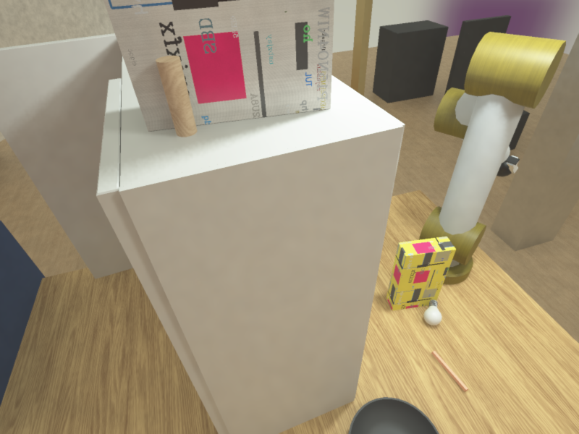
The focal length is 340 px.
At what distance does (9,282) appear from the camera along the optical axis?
0.74m

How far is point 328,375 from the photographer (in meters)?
0.51

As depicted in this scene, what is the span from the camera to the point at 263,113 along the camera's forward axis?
294mm

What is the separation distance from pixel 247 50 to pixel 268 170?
0.09m

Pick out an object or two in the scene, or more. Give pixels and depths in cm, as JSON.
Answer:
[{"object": "bulb", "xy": [433, 313], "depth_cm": 69.8}, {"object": "box", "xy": [419, 272], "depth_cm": 67.1}, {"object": "cylinder", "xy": [176, 95], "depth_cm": 25.4}]

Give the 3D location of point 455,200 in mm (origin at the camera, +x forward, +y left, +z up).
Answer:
(685, -331, 34)

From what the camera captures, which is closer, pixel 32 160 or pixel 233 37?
pixel 233 37

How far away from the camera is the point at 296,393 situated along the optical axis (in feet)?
1.65

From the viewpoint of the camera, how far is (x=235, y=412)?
0.47 metres

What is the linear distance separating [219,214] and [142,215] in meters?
0.05

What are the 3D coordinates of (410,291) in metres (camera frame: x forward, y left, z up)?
(0.709, -0.249, -0.155)

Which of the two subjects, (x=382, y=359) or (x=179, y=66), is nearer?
(x=179, y=66)

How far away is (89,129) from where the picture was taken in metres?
0.64

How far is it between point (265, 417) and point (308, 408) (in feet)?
0.26

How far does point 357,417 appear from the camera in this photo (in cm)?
56.2

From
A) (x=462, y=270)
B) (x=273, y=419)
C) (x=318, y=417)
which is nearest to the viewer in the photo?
(x=273, y=419)

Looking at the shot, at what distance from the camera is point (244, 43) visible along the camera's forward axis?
257mm

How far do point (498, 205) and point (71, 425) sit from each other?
234.9 centimetres
